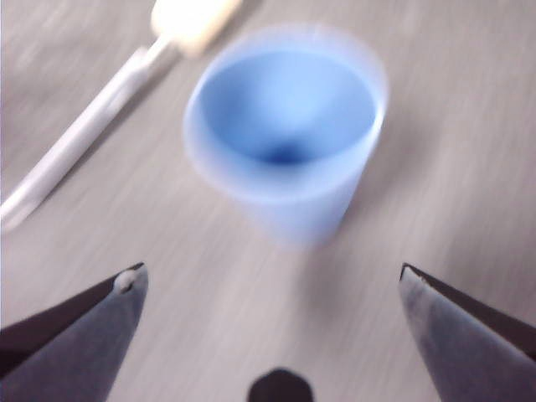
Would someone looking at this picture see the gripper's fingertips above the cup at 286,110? No.
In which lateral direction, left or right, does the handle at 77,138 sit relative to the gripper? My answer: left.
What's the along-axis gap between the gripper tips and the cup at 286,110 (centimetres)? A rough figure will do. I'd say 10 cm.
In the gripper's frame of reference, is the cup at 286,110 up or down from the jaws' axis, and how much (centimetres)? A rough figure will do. It's 4 cm up.
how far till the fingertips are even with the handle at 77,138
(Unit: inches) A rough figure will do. I'd say 7 in.
